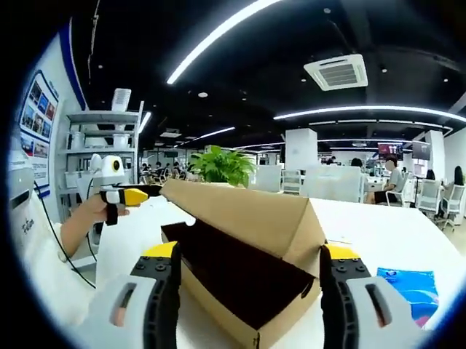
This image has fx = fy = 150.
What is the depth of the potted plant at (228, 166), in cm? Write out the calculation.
Real size ≈ 35.8 cm
Edges: (193, 161), (253, 170)
Size in pixels = sqrt((253 - 193)^2 + (170 - 161)^2) = 61 px
Distance from the camera = focal length * real size / size in pixels = 150 * 35.8 / 61 = 88.0 cm
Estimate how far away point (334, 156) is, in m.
5.226
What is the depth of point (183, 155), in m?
5.402
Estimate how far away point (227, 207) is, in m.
0.103
